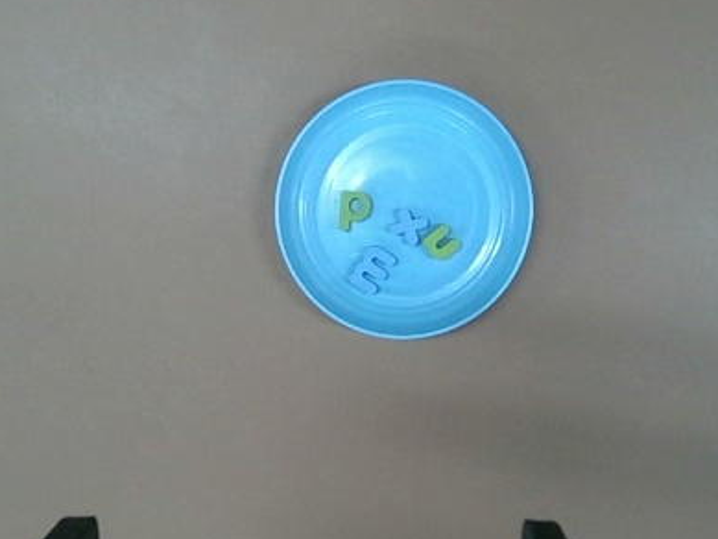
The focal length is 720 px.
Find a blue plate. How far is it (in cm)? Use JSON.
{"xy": [405, 198], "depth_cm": 56.9}
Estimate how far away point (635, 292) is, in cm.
58.2
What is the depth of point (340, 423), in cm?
60.1
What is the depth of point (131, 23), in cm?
56.6
